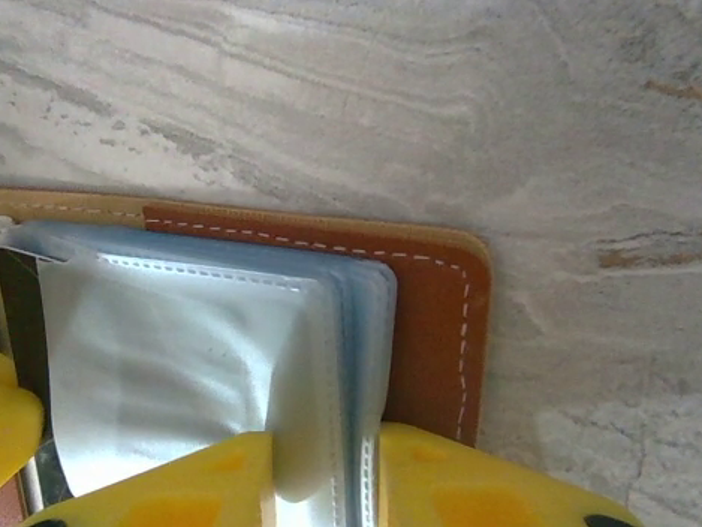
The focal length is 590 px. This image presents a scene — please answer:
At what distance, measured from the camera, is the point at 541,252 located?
0.263 feet

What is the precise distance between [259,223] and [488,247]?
3.5cm

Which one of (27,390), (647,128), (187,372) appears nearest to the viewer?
(647,128)

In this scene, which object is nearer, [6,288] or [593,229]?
[593,229]

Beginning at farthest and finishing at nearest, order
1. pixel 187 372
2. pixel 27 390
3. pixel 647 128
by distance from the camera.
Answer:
pixel 27 390
pixel 187 372
pixel 647 128

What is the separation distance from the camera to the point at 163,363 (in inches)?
3.66

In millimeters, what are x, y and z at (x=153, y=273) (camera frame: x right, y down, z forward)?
(-30, 1, 88)

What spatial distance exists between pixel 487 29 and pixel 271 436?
0.211 ft

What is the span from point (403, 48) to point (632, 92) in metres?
0.028

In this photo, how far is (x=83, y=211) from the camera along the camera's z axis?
103mm

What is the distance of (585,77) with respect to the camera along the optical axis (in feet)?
0.229

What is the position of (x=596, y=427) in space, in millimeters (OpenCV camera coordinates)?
(36, 24, 88)

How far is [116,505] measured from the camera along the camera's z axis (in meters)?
0.068

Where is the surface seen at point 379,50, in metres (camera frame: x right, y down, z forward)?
(0.004, -0.028, 0.076)

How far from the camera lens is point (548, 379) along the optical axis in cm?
8.7

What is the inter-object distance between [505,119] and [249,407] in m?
0.056

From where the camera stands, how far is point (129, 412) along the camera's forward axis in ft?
0.328

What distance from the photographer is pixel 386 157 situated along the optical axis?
82 millimetres

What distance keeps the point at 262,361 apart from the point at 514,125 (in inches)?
1.87

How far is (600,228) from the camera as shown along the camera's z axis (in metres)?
0.076

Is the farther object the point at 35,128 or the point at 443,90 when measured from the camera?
the point at 35,128
